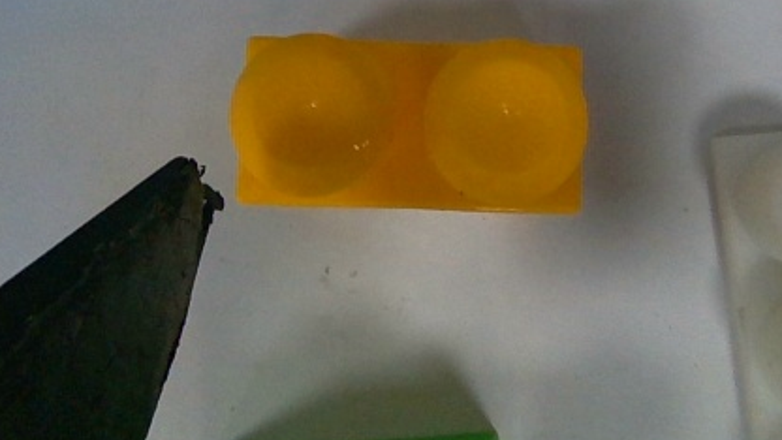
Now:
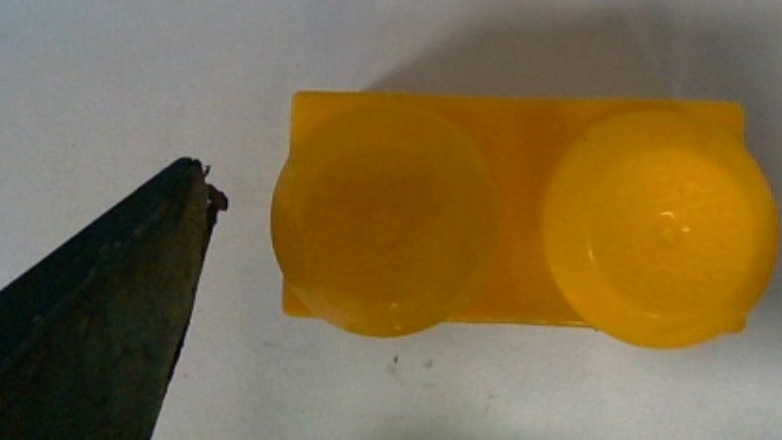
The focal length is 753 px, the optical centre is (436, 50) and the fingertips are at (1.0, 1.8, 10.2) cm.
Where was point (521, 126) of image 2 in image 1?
[418, 61]
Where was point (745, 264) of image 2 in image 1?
[562, 139]
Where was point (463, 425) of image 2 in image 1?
[380, 324]
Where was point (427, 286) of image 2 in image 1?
[338, 159]
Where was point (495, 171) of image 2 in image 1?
[396, 88]
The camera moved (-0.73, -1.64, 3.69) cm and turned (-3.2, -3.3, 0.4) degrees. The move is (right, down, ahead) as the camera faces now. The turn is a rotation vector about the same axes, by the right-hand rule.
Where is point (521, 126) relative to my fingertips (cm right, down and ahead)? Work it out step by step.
In image 1: (418, 61)
Lens distortion: small
Corrected for the turn = (418, 61) rotated by (3.2, 3.3, -0.4) degrees = (461, 19)
Shift in y = 19 - 126 = -107 px
Pixels from centre = 19 - 50 = -31 px
Depth = (focal length × move down - pixels from centre × move ahead) / shift = (753 × (-1.64) - (-31) × 3.69) / (-107) = (-1234.92 - (-114.39)) / (-107) = -1120.53 / (-107) = 10.5 cm
Right of the camera = (x - centre x) × depth / focal length = (521 - 436) × 10.5 / 753 = 1.2 cm
Down from the camera = (y - centre y) × depth / focal length = (126 - 50) × 10.5 / 753 = 1.1 cm
Offset = (right, down, depth) - fingertips = (1.2, 1.1, 10.5) - (1.0, 1.8, 10.2) = (0.2, -0.7, 0.3) cm
Would the fingertips close on that exact spot? maybe
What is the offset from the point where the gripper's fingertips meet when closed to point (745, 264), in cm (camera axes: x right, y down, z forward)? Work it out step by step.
In image 1: (562, 139)
Lens distortion: small
Corrected for the turn = (562, 139) rotated by (3.2, 3.3, -0.4) degrees = (607, 96)
Shift in y = 96 - 264 = -168 px
Pixels from centre = 96 - 50 = 46 px
Depth = (focal length × move down - pixels from centre × move ahead) / shift = (753 × (-1.64) - 46 × 3.69) / (-168) = (-1234.92 - 169.74) / (-168) = -1404.66 / (-168) = 8.4 cm
Right of the camera = (x - centre x) × depth / focal length = (745 - 436) × 8.4 / 753 = 3.4 cm
Down from the camera = (y - centre y) × depth / focal length = (264 - 50) × 8.4 / 753 = 2.4 cm
Offset = (right, down, depth) - fingertips = (3.4, 2.4, 8.4) - (1.0, 1.8, 10.2) = (2.4, 0.6, -1.8) cm
Would the fingertips close on that exact spot? maybe
